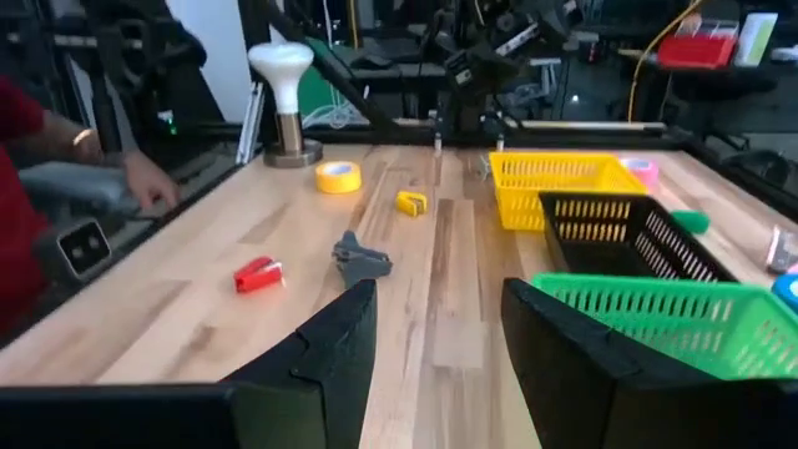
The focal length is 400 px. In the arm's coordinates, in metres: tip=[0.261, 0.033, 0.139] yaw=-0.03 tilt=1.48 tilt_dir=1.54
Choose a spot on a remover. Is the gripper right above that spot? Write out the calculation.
Remover: at (363, 257)
Spot straight below the gripper: below the picture
Error right in the picture ≈ -0.052 m
Error up in the picture ≈ 0.228 m
Picture right, in the arm's axes = (cos(yaw), sin(yaw)) = (cos(-0.03), sin(-0.03)) = (1.000, -0.030)
Picture up, in the arm's axes = (-sin(yaw), cos(yaw)) = (0.030, 1.000)
Move = error right · picture right + error up · picture up = -0.052 · (1.000, -0.030) + 0.228 · (0.030, 1.000) = (-0.045, 0.230) m
Target = tip + move = (0.261, 0.033) + (-0.045, 0.230) = (0.216, 0.263) m
Length of the move = √((-0.045)² + 0.230²) = 0.234 m
Lined up (within 0.02 m)? 0.234 ≥ 0.02, so no
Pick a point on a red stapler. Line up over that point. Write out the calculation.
Red stapler: at (258, 275)
Spot straight below the gripper: below the picture
Error right in the picture ≈ -0.144 m
Error up in the picture ≈ 0.214 m
Picture right, in the arm's axes = (cos(yaw), sin(yaw)) = (cos(-0.03), sin(-0.03)) = (1.000, -0.030)
Picture up, in the arm's axes = (-sin(yaw), cos(yaw)) = (0.030, 1.000)
Move = error right · picture right + error up · picture up = -0.144 · (1.000, -0.030) + 0.214 · (0.030, 1.000) = (-0.138, 0.218) m
Target = tip + move = (0.261, 0.033) + (-0.138, 0.218) = (0.123, 0.251) m
Length of the move = √((-0.138)² + 0.218²) = 0.258 m
Already lined up (within 0.02 m)? 0.258 ≥ 0.02, so no
